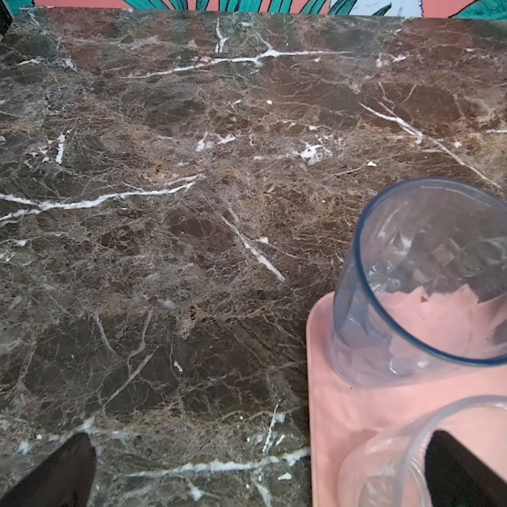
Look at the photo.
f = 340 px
**From the fingertips, how would one move along the gripper's axes to arrive at the frosted tumbler at column 445, row 252? Measure in centimetres. Return JSON. Count right and up and forward as positive.**
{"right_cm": 10.2, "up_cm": 0.8, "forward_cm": 9.9}

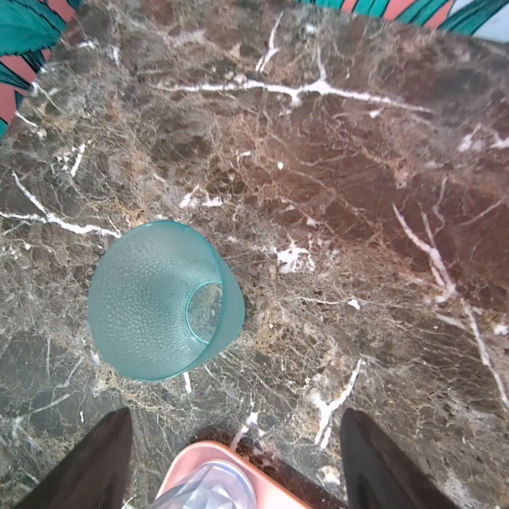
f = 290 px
**From the fingertips, how would one move along the gripper's axes to arrive at the pink tray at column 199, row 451? Measure in centimetres. Return JSON. Count right and up and forward as positive.**
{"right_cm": -2.6, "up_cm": -14.3, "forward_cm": 8.1}

